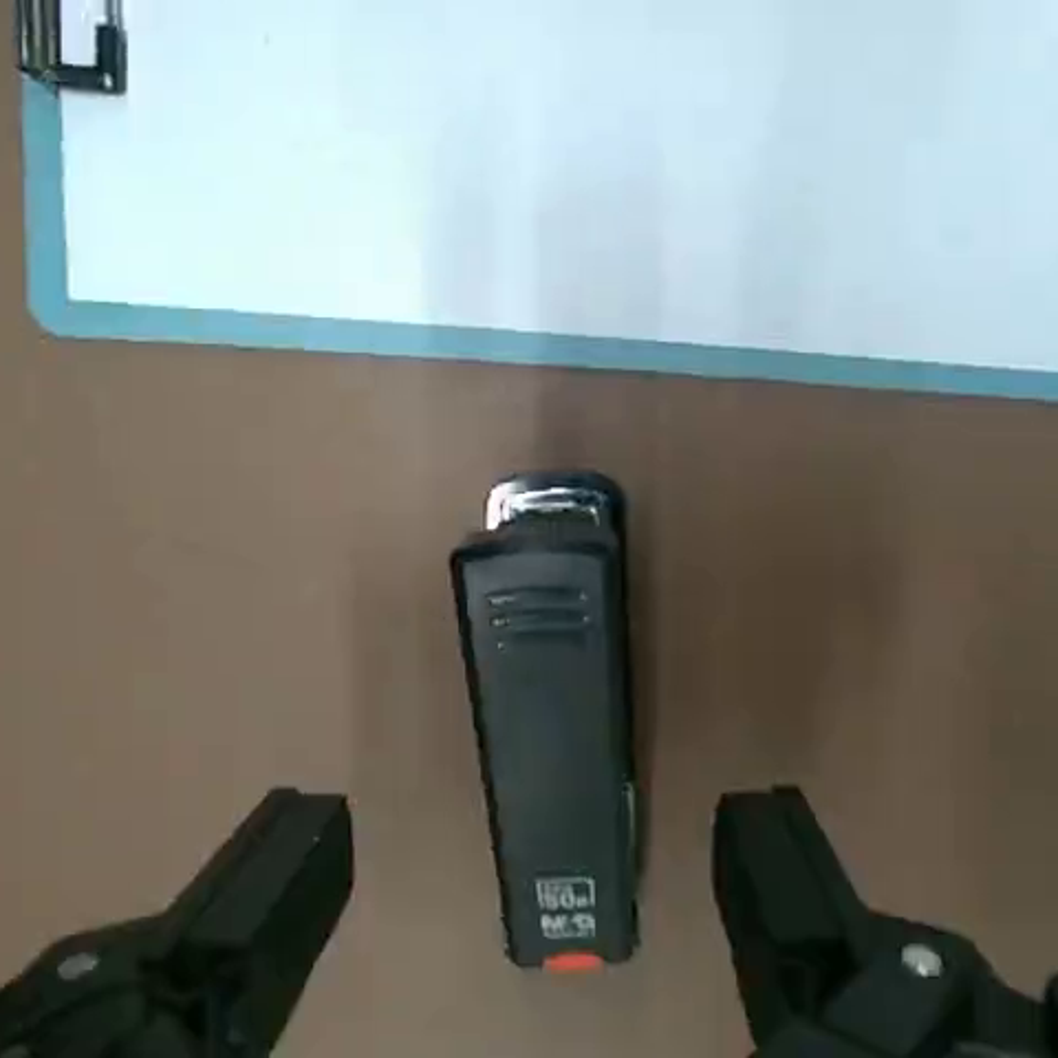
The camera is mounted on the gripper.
With columns numbered from the left edge, is the column shift that would bring the dark clip to the centre negative or positive?
=> Positive.
If this picture were projected onto a translucent screen, which side would the dark clip be on for someone watching from behind it: left or right?
=> Right.
Which of the stapler or the dark clip survives longer if the picture is cropped downward from its top?
=> The stapler.
